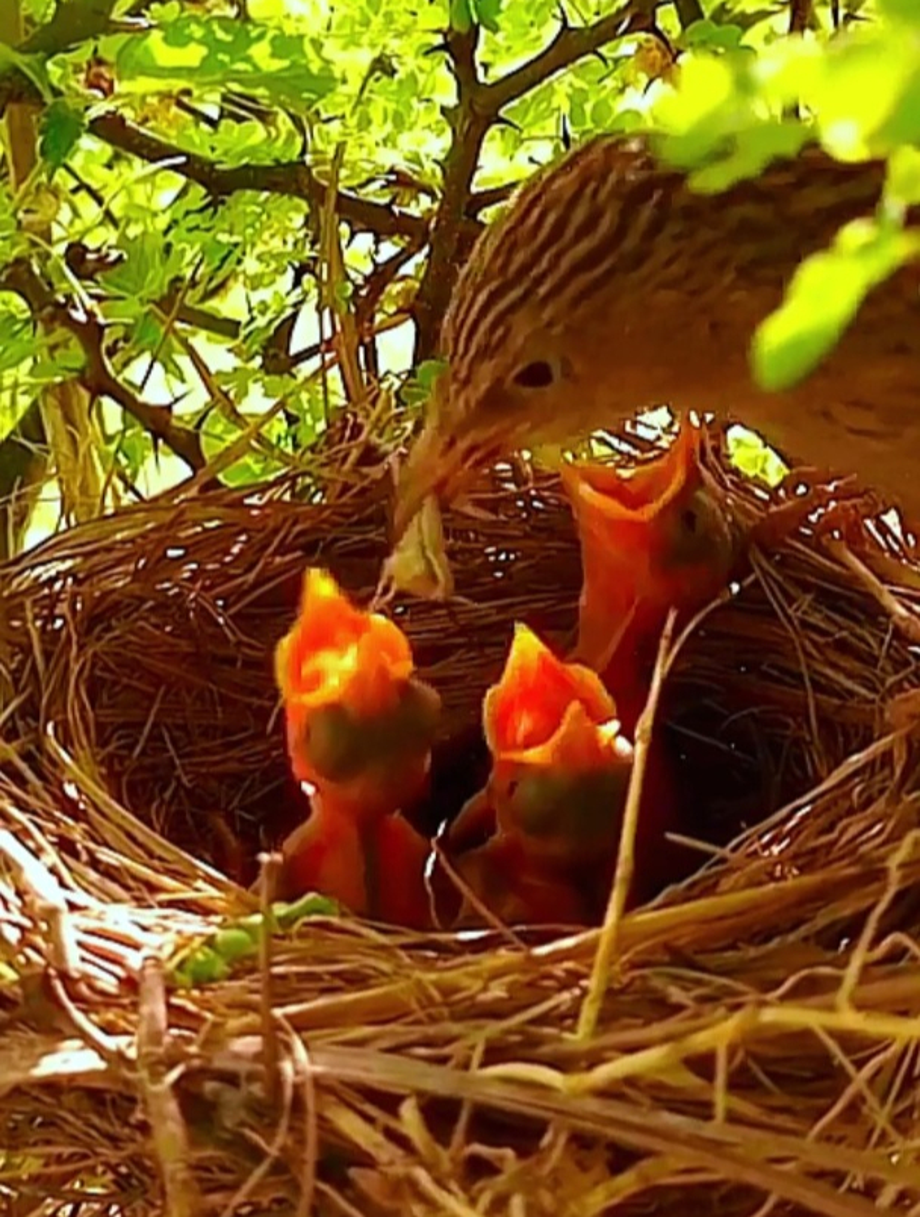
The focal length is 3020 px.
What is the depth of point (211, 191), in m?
0.410
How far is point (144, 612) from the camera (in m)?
0.408
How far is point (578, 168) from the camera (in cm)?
34.1
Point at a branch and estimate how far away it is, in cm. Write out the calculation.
Position in the image: (253, 177)
Opposite edges: (90, 129), (425, 229)
Span in the image = sqrt((425 - 90)^2 + (229 - 129)^2) = 350 px
Physical span ≈ 4.8 cm
Distance from the camera = focal length * physical span / span in the image = 3020 * 4.8 / 350 = 41.4 cm
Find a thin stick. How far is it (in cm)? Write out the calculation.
Position in the image: (625, 845)
Opposite edges: (586, 1039), (671, 612)
Span in the image = sqrt((671 - 586)^2 + (1039 - 612)^2) = 435 px
Physical span ≈ 4.2 cm
Distance from the camera = focal length * physical span / span in the image = 3020 * 4.2 / 435 = 29.2 cm
